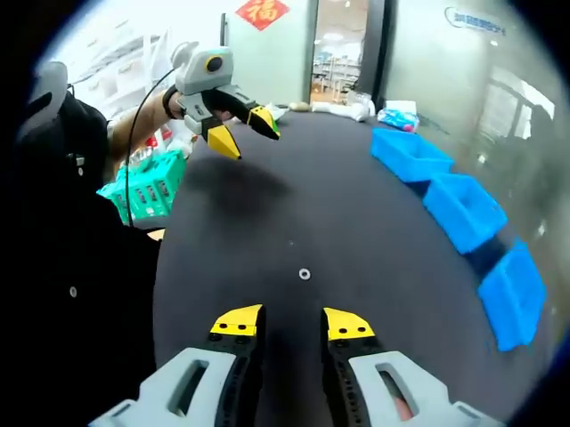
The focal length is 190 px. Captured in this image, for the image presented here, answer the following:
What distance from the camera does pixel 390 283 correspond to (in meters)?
0.154

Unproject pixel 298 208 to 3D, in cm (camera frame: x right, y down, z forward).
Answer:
(0.6, -1.2, 21.7)

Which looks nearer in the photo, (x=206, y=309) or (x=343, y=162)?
(x=206, y=309)

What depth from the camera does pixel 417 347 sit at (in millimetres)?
107

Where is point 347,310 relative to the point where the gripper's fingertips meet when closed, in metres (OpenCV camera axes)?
(0.033, 0.020, 0.009)

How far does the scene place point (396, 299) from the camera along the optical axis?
0.142 m

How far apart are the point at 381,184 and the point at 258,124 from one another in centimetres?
20.1

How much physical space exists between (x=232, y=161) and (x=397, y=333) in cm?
31.7

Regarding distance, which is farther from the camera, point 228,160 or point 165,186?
point 165,186

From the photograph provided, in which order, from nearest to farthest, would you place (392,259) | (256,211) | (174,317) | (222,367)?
(222,367)
(174,317)
(392,259)
(256,211)

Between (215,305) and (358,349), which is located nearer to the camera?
(358,349)

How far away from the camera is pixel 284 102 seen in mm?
1457

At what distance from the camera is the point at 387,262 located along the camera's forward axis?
0.170 m

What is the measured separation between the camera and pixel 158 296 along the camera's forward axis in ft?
0.419

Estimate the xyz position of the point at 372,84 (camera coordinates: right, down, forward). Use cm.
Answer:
(33.6, -57.0, 59.8)

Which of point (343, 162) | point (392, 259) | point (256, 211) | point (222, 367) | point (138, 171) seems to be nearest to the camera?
point (222, 367)

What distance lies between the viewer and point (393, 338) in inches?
4.59

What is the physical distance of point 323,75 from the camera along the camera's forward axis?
3544 millimetres

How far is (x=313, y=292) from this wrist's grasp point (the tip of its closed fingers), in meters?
0.022

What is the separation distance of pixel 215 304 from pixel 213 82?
267 millimetres

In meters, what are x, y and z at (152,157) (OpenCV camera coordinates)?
(-1.047, -0.461, 1.055)

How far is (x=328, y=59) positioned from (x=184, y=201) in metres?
4.891

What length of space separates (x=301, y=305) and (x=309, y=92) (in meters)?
1.738

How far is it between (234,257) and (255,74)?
1685mm

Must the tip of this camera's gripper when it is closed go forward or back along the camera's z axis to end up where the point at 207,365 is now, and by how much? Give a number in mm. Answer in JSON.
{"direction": "back", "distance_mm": 80}

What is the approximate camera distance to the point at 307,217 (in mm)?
208

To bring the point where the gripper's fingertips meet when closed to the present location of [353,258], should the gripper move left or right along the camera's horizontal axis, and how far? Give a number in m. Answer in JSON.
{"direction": "right", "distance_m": 0.046}
